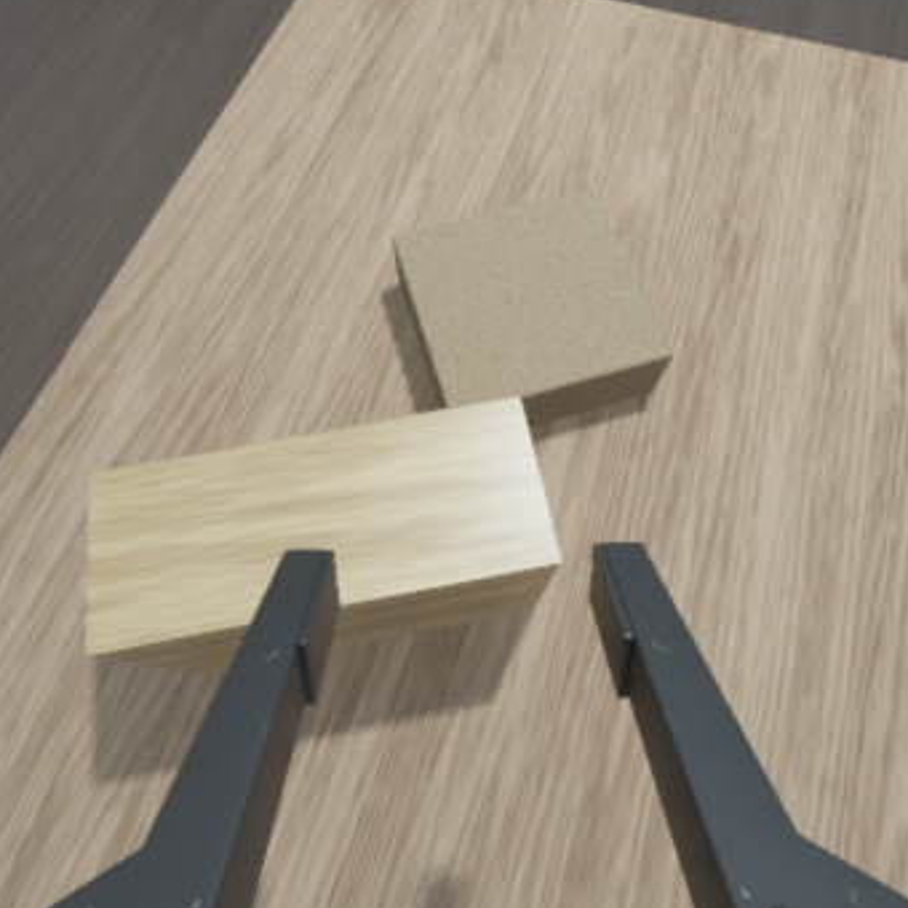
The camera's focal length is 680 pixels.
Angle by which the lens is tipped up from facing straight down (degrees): 21
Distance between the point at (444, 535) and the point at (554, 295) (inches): 4.6
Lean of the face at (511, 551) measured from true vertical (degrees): 90
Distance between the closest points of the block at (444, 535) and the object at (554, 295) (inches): 0.7
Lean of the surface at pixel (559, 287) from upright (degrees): 90
